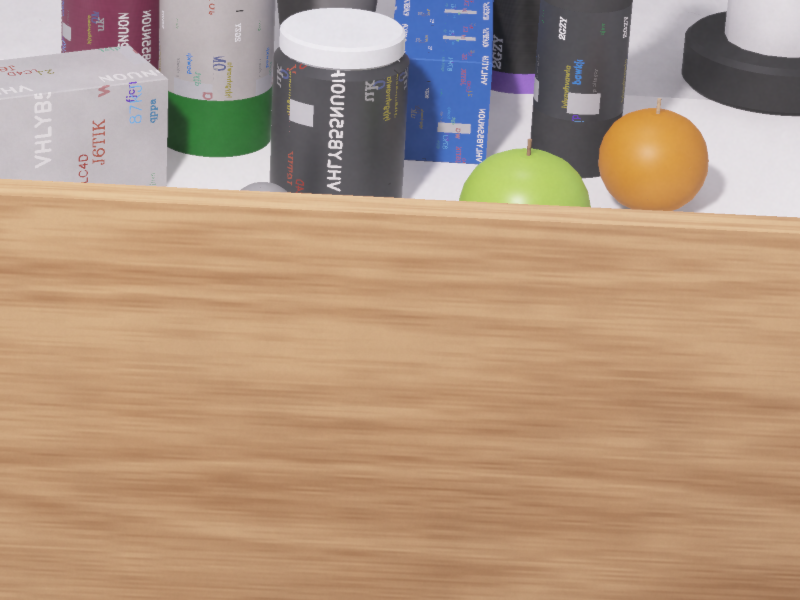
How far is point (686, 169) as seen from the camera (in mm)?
1786

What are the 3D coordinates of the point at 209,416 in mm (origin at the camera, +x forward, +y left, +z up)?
(1369, 92, -56)

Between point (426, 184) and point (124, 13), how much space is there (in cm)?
23.5

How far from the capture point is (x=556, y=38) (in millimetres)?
1835

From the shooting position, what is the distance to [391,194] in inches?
70.08

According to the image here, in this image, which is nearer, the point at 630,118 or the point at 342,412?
the point at 342,412

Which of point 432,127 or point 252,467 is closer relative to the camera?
point 252,467

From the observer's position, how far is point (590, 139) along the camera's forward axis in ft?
6.094

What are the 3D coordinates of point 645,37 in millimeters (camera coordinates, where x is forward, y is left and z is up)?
(2134, -185, 198)

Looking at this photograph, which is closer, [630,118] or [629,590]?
[629,590]

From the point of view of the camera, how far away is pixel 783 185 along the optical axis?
1.875 meters

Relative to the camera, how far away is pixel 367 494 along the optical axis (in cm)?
138.7

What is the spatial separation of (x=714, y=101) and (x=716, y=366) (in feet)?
2.239

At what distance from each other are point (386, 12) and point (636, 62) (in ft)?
0.668

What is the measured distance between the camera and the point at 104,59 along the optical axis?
5.949 feet

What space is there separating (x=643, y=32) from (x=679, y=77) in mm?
98

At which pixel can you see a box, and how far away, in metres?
[447, 78], 1.856 metres

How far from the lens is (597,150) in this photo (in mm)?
1863
